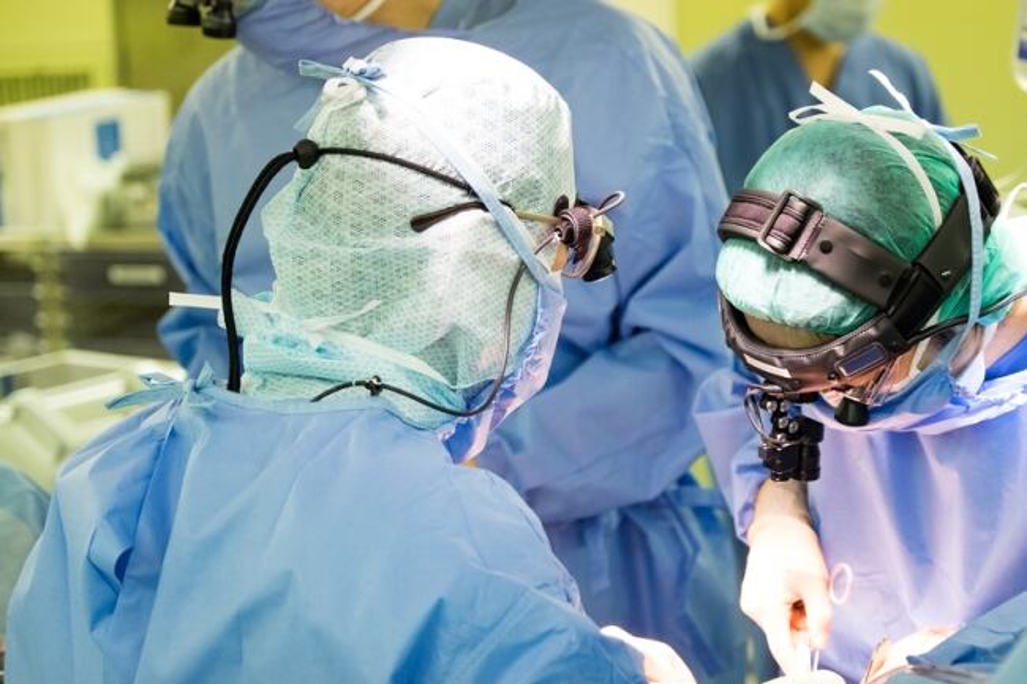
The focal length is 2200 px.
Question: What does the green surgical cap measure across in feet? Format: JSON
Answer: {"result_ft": 0.7}

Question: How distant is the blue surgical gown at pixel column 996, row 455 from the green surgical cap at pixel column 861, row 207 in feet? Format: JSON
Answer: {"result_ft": 0.9}

